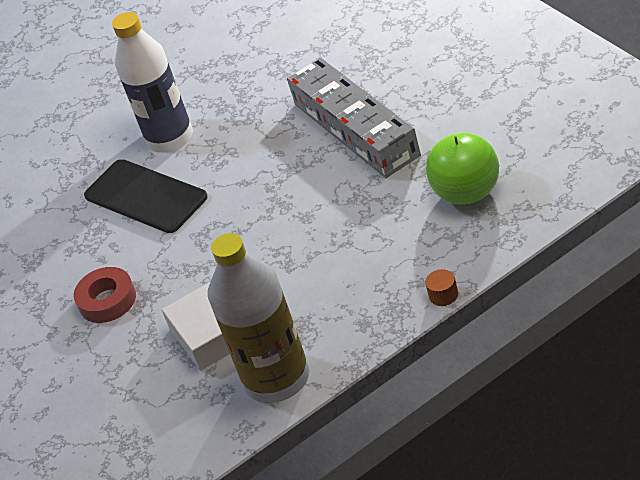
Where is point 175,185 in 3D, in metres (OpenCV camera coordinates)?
(-0.163, -0.062, 1.932)

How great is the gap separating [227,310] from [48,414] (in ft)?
0.865

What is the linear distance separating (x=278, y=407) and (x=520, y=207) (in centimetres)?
34.2

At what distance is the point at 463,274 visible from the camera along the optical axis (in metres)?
1.747

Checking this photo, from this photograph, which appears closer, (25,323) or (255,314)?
(255,314)

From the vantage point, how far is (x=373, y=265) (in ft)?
5.856

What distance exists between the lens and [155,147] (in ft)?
6.524

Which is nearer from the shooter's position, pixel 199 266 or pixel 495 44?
pixel 199 266

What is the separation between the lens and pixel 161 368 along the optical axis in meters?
1.750

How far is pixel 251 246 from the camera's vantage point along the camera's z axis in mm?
1847

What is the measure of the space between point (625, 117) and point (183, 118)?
50.4 cm

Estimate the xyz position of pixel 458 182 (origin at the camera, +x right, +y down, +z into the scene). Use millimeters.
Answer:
(143, -60, 1771)

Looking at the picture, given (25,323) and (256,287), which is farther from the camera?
(25,323)

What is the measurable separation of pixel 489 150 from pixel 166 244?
0.372m

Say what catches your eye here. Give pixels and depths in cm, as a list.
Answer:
- bottle (150,86): 192.2 cm
- cap (441,287): 171.0 cm

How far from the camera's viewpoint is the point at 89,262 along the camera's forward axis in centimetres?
188.7

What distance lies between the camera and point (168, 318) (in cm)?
175.2

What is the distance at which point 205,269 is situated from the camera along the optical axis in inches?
72.34
